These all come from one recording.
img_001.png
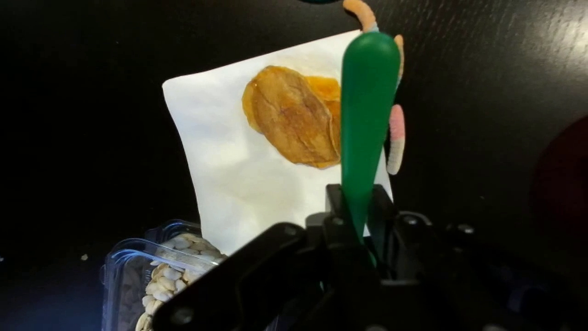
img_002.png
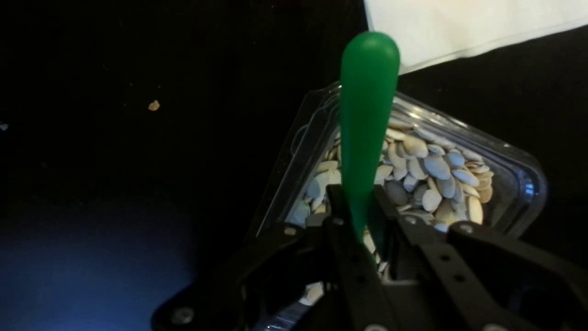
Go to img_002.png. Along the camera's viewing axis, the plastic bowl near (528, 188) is 196 millimeters out.
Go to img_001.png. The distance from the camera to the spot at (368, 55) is 109 millimeters.
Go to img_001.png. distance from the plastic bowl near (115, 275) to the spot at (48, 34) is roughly 217 millimeters
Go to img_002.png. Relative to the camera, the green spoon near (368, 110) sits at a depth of 121 millimeters.
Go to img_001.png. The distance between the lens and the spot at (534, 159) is 259 millimeters.
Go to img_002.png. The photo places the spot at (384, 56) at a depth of 106 millimeters.
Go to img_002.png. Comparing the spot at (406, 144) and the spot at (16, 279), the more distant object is the spot at (16, 279).
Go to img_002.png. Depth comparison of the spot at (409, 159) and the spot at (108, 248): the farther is the spot at (108, 248).
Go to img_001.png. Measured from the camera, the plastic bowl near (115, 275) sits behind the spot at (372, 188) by 115 millimeters.
